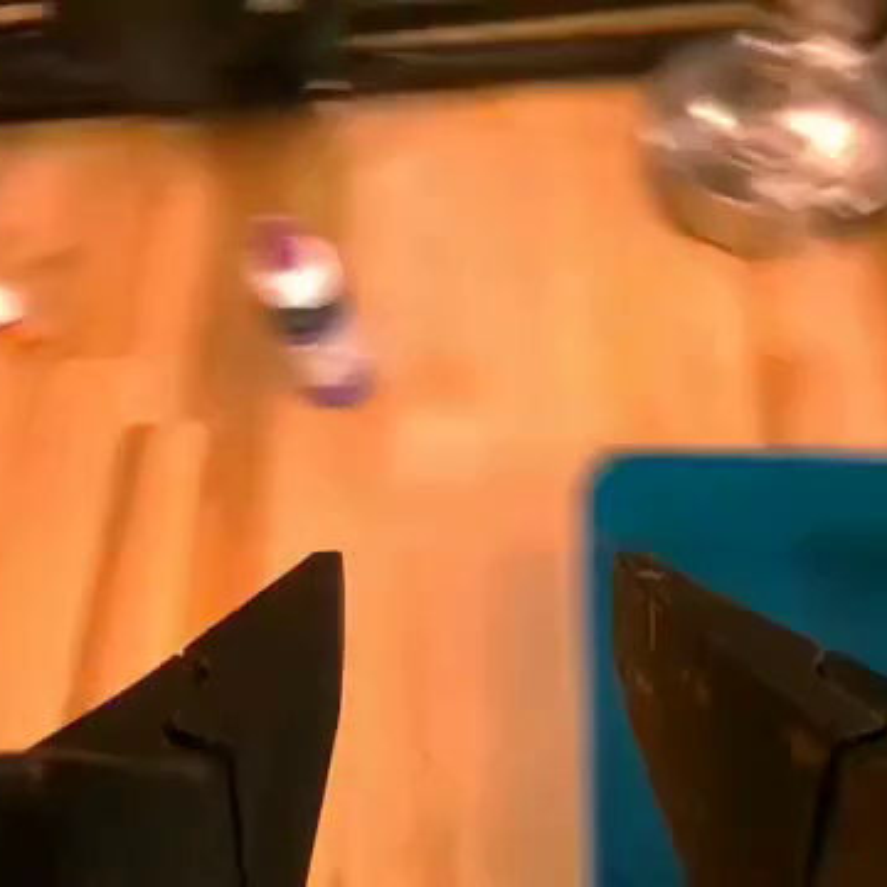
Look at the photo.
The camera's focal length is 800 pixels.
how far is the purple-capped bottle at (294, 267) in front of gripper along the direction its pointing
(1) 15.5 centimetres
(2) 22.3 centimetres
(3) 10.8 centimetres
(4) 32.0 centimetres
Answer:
(2) 22.3 centimetres
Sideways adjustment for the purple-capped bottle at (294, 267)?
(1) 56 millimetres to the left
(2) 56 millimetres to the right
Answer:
(1) 56 millimetres to the left
